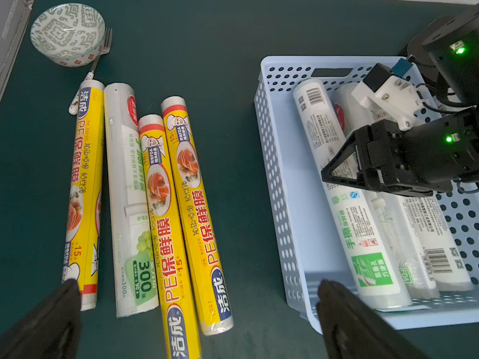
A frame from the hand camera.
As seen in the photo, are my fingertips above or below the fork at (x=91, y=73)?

Below.

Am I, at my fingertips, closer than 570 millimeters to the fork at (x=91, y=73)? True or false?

True.

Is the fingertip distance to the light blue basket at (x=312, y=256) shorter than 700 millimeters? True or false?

True.

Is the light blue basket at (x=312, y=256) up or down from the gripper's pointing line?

Down.

